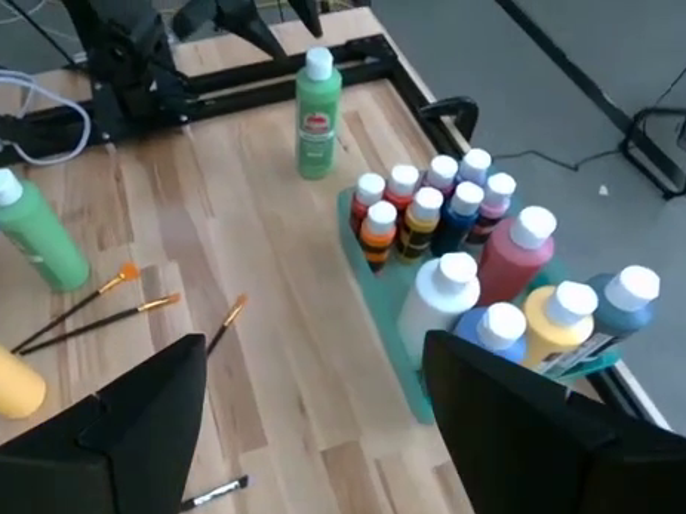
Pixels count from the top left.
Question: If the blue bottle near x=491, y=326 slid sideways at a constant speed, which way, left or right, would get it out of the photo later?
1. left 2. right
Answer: 1

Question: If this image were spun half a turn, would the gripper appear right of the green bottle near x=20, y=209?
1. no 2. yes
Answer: 1

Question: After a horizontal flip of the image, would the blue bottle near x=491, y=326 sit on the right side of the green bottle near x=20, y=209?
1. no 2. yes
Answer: 1

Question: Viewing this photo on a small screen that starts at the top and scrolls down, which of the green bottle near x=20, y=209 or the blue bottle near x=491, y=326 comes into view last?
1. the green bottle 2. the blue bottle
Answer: 2

